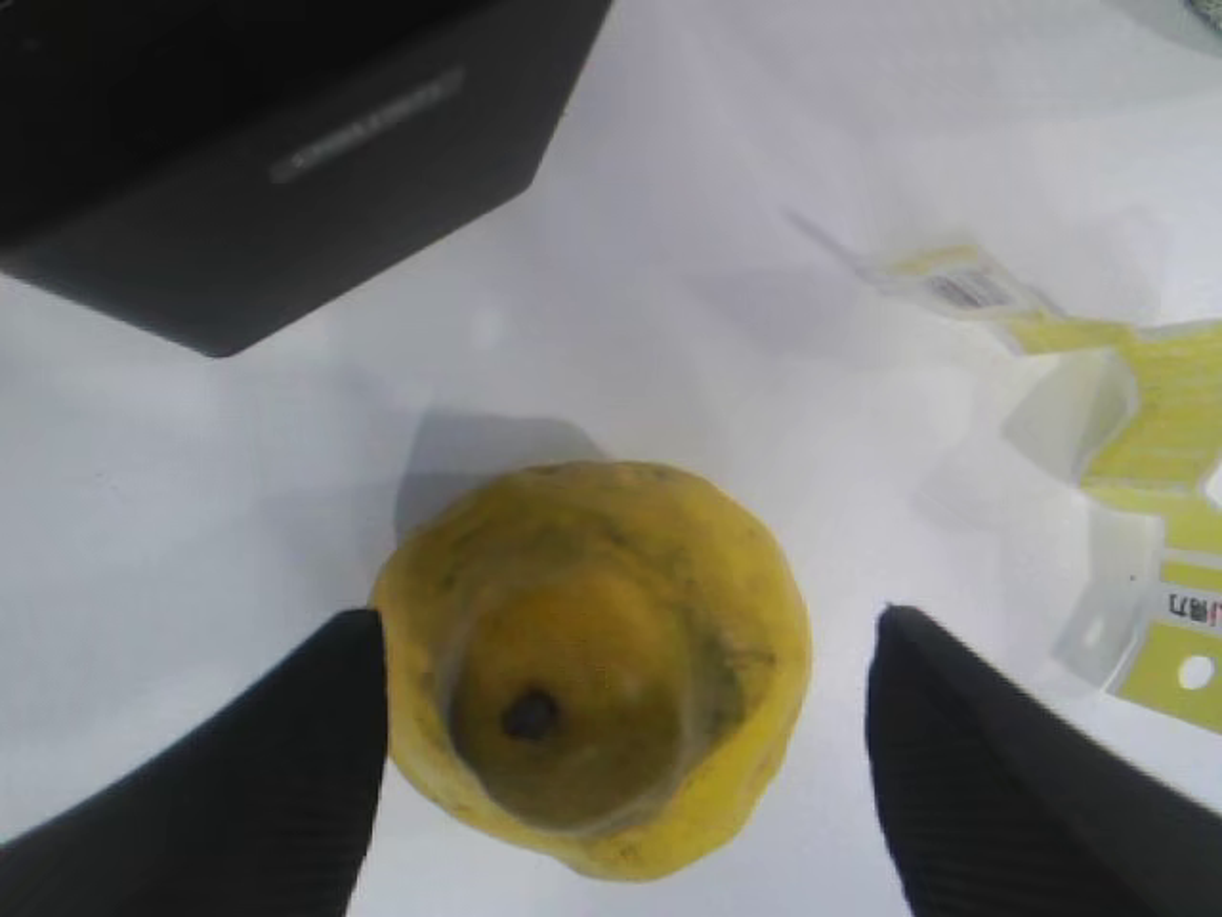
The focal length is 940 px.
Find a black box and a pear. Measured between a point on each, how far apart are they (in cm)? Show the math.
Black box: pixel (289, 155), depth: about 9.7 cm
Pear: pixel (602, 669), depth: about 10.8 cm
Offset in the image plane: about 6.4 cm
Depth offset = 10.8 - 9.7 = 1.1 cm
Distance = sqrt(offset in the image plane^2 + depth offset^2) = sqrt(6.4^2 + 1.1^2) = 6.5 cm
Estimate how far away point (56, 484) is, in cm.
17.2
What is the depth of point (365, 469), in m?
0.183
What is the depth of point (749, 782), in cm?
14.3
